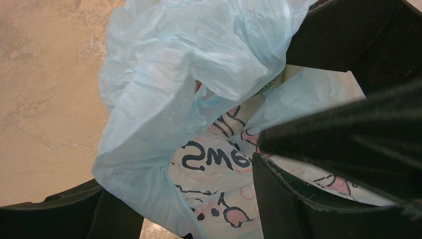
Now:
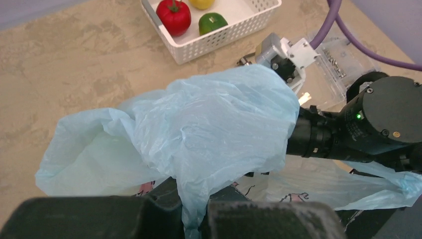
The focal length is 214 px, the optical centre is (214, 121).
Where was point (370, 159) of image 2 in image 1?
out of view
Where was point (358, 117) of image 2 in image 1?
moved
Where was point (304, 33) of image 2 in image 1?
out of view
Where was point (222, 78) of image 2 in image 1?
out of view
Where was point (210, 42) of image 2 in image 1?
out of view
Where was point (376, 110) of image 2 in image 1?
out of view
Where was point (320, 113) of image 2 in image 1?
moved
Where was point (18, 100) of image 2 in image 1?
out of view
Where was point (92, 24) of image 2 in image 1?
out of view
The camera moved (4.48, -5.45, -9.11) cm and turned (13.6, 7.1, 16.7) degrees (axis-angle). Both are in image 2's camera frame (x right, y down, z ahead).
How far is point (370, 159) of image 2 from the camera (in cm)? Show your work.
Same point in image 1: out of view, so can't triangulate
Estimated depth ≈ 23.1 cm
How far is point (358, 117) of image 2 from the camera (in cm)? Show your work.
Same point in image 1: it moved, so can't triangulate
Estimated depth ≈ 17.7 cm
